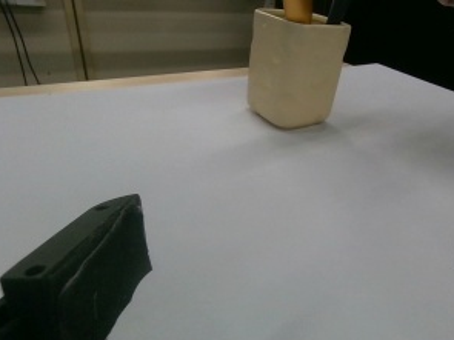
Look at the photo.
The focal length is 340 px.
Compute the depth of the cream square cup in camera coordinates.
A: 0.807 m
B: 0.504 m
C: 0.196 m
D: 0.314 m

D

Measure the width of the cream square cup from the image.
A: 0.029 m
B: 0.043 m
C: 0.098 m
D: 0.065 m

C

